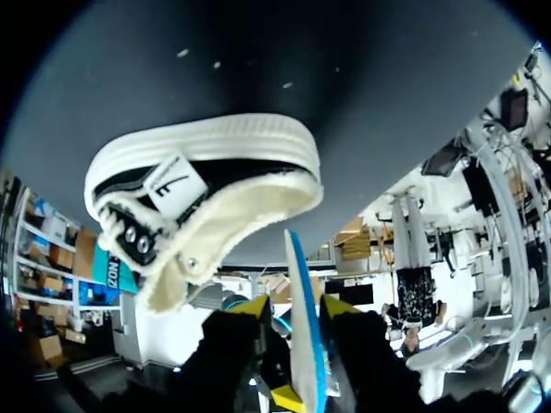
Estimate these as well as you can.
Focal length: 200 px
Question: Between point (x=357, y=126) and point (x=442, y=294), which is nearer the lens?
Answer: point (x=357, y=126)

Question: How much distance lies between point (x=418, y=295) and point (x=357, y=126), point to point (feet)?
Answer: 6.3

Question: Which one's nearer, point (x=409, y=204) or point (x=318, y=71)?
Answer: point (x=318, y=71)

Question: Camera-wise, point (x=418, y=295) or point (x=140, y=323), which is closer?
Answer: point (x=418, y=295)

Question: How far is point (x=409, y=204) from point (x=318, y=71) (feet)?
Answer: 6.8

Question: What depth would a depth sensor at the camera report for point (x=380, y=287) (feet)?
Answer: 9.9

